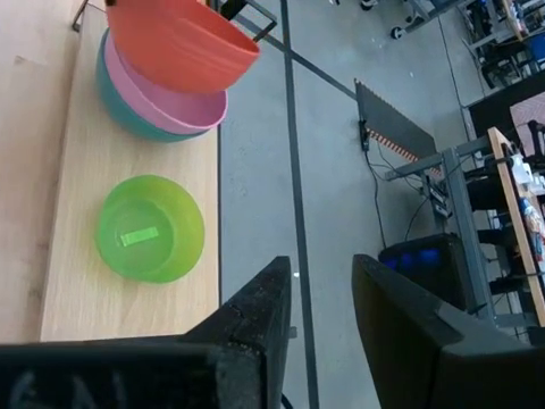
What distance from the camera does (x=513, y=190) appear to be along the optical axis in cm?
207.1

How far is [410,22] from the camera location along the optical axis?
3.654m

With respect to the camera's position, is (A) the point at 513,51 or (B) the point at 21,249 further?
(A) the point at 513,51

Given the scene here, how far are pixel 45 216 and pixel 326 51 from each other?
8.477 feet

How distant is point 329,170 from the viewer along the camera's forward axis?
2304mm

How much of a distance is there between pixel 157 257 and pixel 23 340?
148 millimetres

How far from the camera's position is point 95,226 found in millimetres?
396

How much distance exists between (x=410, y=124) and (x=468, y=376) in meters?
3.552

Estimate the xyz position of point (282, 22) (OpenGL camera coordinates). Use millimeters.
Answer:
(64, 1183, -2378)

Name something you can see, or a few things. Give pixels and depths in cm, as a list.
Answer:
- pink bowl (172, 103): 40.7 cm
- red bowl (182, 44): 33.3 cm

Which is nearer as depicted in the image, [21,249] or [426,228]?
[21,249]

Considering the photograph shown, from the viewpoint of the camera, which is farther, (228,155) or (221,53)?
(228,155)

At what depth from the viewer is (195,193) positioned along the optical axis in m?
0.497

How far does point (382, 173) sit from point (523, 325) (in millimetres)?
1309

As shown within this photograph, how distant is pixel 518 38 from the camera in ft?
15.003

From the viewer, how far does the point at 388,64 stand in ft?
10.900

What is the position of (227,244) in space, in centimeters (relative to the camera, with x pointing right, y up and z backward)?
(-19.9, -18.0, -165.1)

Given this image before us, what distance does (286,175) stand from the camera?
6.671 ft
